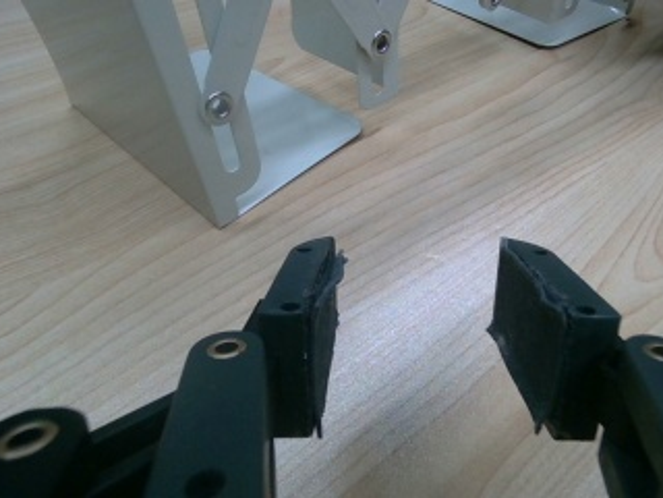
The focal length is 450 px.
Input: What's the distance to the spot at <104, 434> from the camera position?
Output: 6.3 centimeters.
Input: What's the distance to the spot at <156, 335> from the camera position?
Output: 15.0 centimeters.
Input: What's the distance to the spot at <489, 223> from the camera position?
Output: 17.1 centimeters.
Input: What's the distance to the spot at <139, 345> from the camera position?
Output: 14.8 centimeters.
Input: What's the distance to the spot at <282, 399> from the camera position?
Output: 7.6 centimeters.
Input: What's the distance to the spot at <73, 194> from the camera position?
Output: 20.0 centimeters.
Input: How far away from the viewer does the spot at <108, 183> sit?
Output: 20.4 centimeters.
